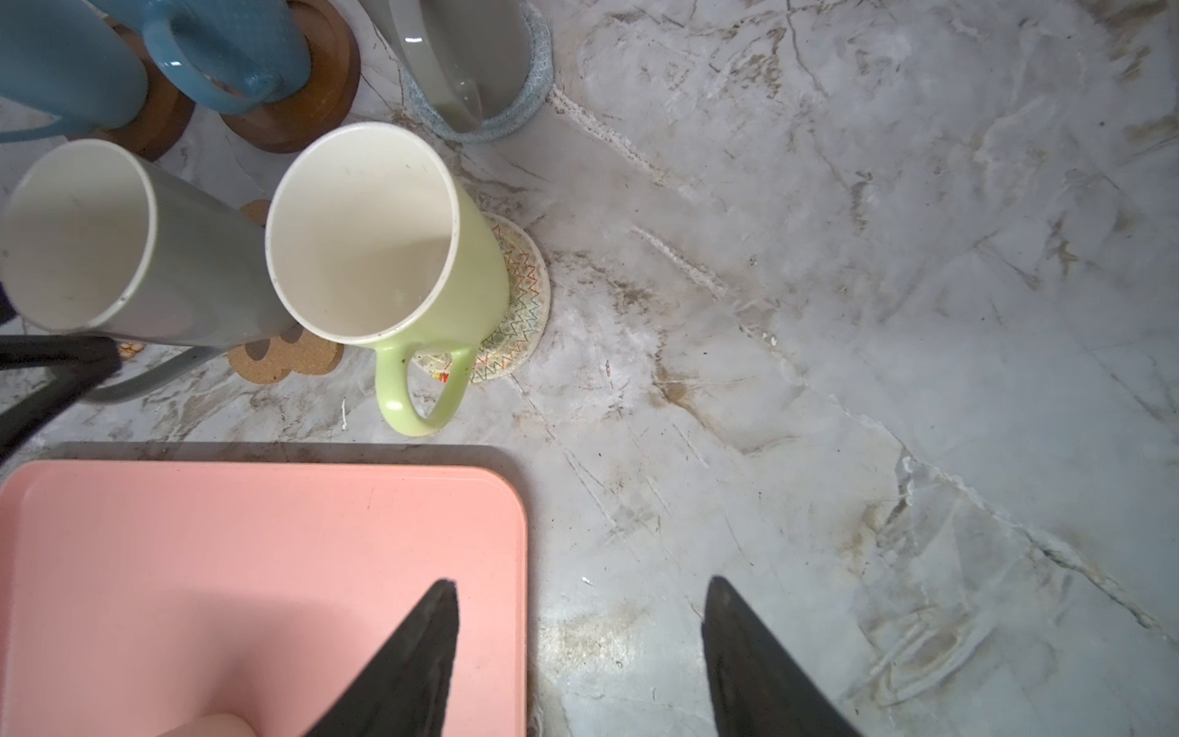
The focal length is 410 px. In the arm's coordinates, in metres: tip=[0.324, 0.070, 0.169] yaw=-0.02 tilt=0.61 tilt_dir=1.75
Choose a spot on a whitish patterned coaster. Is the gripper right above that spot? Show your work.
Whitish patterned coaster: pixel (516, 306)
Going straight down, the gripper lands at: (618, 493)
Error right in the image ≈ -0.062 m
Error up in the image ≈ 0.106 m
Image right, in the arm's axes = (cos(yaw), sin(yaw)) = (cos(-0.02), sin(-0.02)) = (1.000, -0.020)
Image up, in the arm's axes = (-sin(yaw), cos(yaw)) = (0.020, 1.000)
Move = error right * image right + error up * image up = -0.062 * (1.000, -0.020) + 0.106 * (0.020, 1.000) = (-0.060, 0.107) m
Target = tip + move = (0.324, 0.070) + (-0.060, 0.107) = (0.264, 0.177) m
Length of the move = sqrt((-0.060)^2 + 0.107^2) = 0.123 m
Lined up (within 0.02 m)? 0.123 >= 0.02, so no
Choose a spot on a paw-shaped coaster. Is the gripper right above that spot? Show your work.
Paw-shaped coaster: pixel (287, 357)
Going straight down, the gripper lands at: (618, 493)
Error right in the image ≈ -0.219 m
Error up in the image ≈ 0.079 m
Image right, in the arm's axes = (cos(yaw), sin(yaw)) = (cos(-0.02), sin(-0.02)) = (1.000, -0.020)
Image up, in the arm's axes = (-sin(yaw), cos(yaw)) = (0.020, 1.000)
Move = error right * image right + error up * image up = -0.219 * (1.000, -0.020) + 0.079 * (0.020, 1.000) = (-0.217, 0.083) m
Target = tip + move = (0.324, 0.070) + (-0.217, 0.083) = (0.107, 0.153) m
Length of the move = sqrt((-0.217)^2 + 0.083^2) = 0.232 m
Lined up (within 0.02 m)? 0.232 >= 0.02, so no
